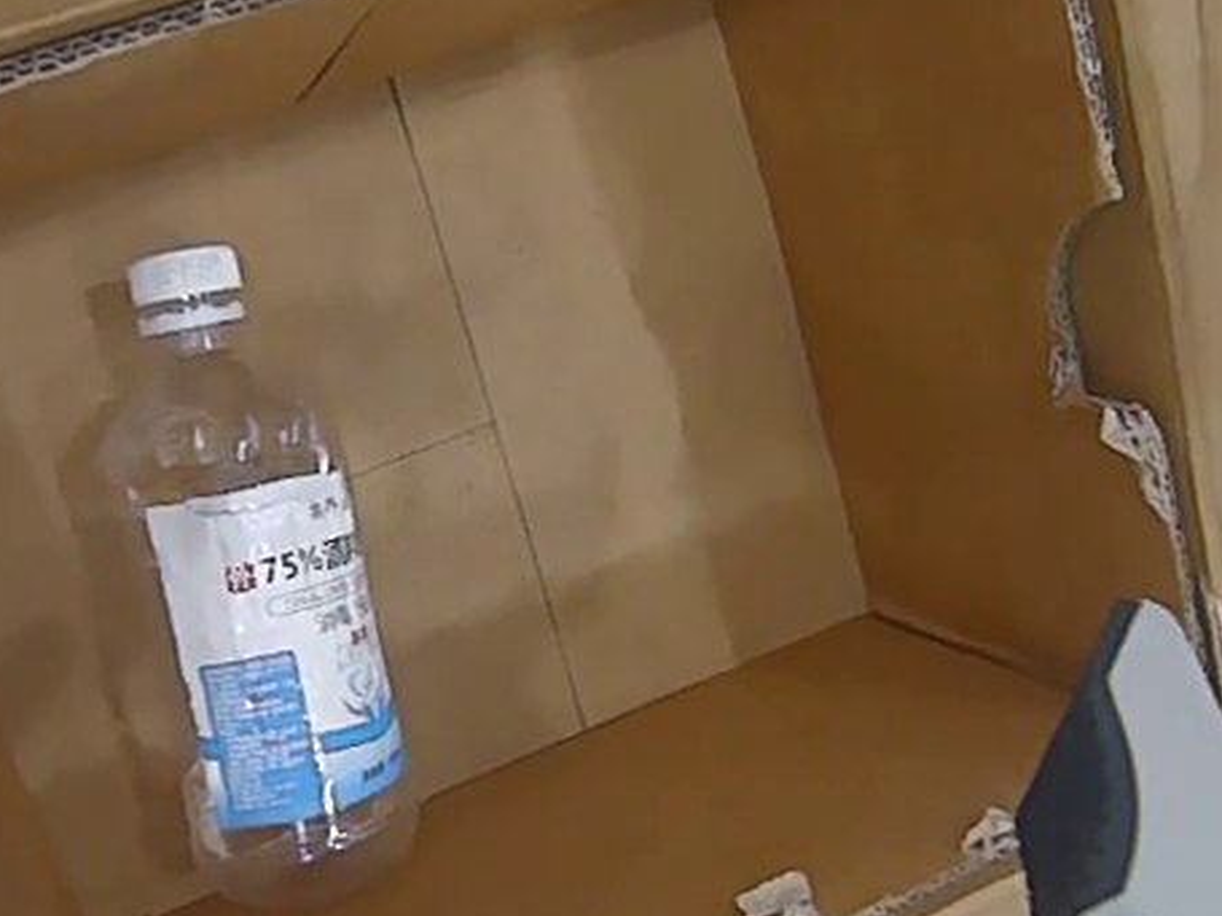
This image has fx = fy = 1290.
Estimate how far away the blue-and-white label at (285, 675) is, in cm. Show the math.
Real size ≈ 9.0 cm
Edge pixels: (244, 494), (317, 816)
Apparent size = √((317 - 244)² + (816 - 494)²) = 330 px
Distance from the camera = focal length × real size / apparent size = 1290 × 9.0 / 330 = 35.2 cm
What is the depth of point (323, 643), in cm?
34.6
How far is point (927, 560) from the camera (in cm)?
41.1
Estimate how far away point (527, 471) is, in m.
0.42
